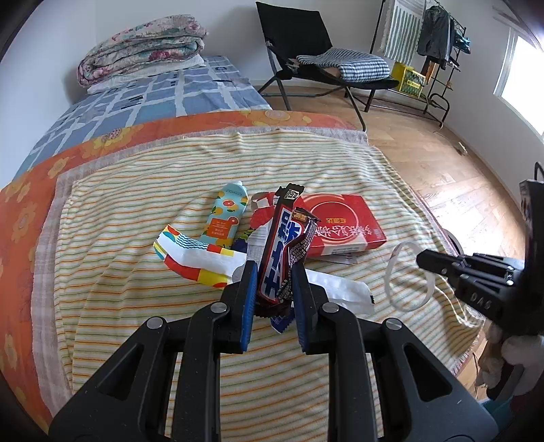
Input: Not the pixel distance, the real one: how far is the blue tube at [226, 214] from the red flat box at [340, 221], in cm? Leave out the unit.
Output: 12.5
Input: Compute the depth of the black folding chair at [306, 51] in camera coordinates. Use cm. Leave out the unit.
Output: 107.2
Input: What's the difference between how far the point at [439, 117] is and how far the striped towel at [136, 289] is from the camera, in cm? Leave out the unit.
Output: 167.2
